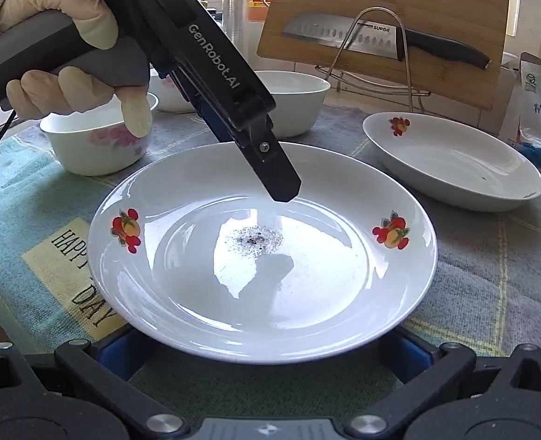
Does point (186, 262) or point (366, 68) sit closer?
point (186, 262)

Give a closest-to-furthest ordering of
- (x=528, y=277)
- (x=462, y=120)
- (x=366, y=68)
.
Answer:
(x=528, y=277) → (x=366, y=68) → (x=462, y=120)

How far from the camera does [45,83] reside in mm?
148

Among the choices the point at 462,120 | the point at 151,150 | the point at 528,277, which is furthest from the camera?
the point at 462,120

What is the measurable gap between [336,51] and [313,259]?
379mm

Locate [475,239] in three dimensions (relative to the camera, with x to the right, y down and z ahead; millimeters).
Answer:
(147, 12, 218)

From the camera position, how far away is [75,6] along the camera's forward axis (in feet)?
0.43

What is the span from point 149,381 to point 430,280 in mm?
124

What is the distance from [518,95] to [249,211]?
0.42 metres

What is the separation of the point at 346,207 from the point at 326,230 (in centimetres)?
2.2

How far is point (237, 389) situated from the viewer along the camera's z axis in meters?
0.13

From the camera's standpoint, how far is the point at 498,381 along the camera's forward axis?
62 millimetres

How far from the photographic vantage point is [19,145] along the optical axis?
34.6 centimetres

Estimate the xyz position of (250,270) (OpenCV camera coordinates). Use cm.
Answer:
(-1.0, 2.5, 16.8)

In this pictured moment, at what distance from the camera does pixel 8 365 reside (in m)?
0.07

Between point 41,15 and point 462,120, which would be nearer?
point 41,15

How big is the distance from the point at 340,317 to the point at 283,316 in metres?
0.03

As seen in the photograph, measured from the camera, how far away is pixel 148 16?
12.6cm

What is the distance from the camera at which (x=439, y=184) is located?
22.1 cm

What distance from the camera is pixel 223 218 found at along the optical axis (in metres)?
0.20

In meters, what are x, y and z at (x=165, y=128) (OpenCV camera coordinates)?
(-0.116, -0.102, 0.364)

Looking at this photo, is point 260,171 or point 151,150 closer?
point 260,171

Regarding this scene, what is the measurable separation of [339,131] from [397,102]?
0.664ft
